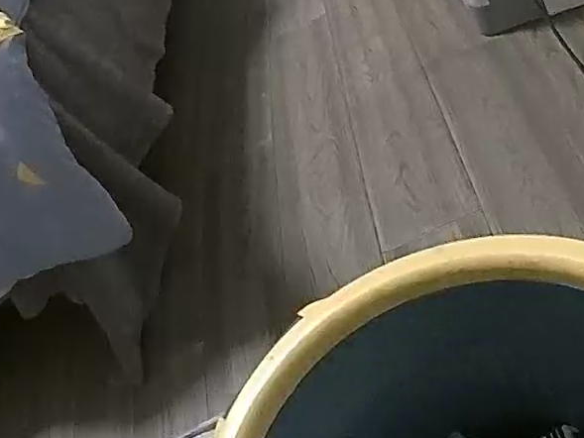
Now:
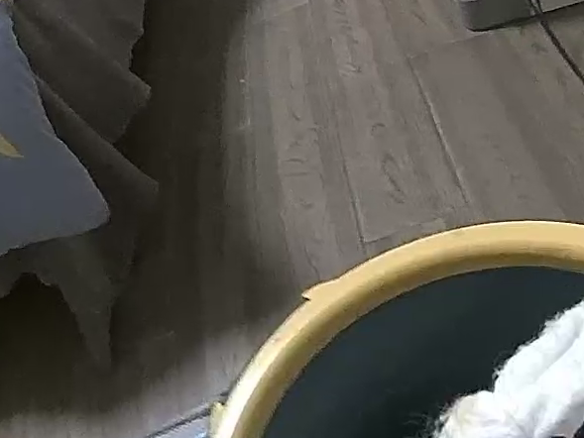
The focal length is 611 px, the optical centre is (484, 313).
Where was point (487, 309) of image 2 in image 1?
[480, 321]
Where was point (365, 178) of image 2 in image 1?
[383, 188]
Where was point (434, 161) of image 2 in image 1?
[450, 168]
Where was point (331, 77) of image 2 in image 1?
[349, 89]
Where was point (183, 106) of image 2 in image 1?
[207, 123]
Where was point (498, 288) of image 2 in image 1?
[487, 301]
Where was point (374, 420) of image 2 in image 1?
[373, 430]
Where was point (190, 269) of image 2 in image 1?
[217, 282]
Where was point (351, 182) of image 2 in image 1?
[369, 193]
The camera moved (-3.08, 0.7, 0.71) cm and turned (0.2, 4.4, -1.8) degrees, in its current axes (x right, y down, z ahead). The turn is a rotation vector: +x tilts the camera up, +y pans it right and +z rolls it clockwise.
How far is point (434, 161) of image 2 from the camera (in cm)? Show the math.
Same point in image 1: (450, 168)
Lens distortion: small
Corrected for the turn = (450, 168) rotated by (-0.2, -4.4, 1.8) degrees = (407, 168)
Parallax in x = 407 - 434 = -27 px
Pixels from centre = 407 - 484 = -77 px
Depth = (focal length * move right - pixels from centre * move ahead) / parallax = (611 * (-3.08) - (-77) * 0.71) / (-27) = (-1881.88 - (-54.67)) / (-27) = -1827.21 / (-27) = 67.7 cm
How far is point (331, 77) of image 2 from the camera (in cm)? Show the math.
Same point in image 1: (349, 89)
Lens distortion: too large to triangulate
Depth: about 81.6 cm
